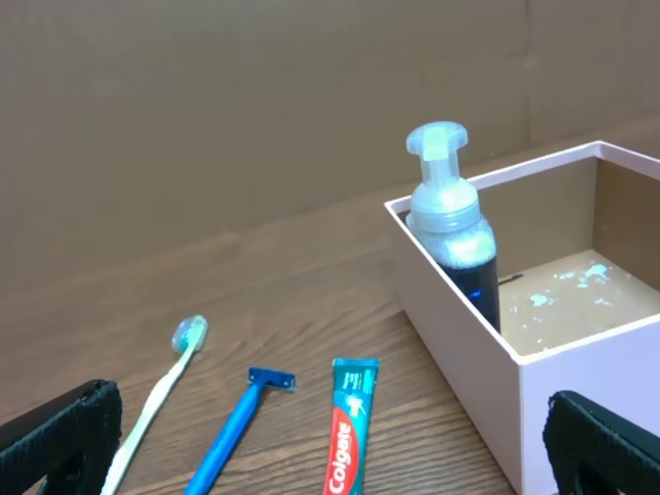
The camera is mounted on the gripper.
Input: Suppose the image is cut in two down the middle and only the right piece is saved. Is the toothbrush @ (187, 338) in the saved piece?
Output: No.
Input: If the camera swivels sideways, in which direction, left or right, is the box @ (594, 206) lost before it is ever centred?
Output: Left.
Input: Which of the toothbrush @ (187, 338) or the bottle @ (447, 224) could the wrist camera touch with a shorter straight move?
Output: The bottle.
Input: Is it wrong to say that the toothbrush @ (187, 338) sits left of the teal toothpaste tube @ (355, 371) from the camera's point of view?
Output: No.
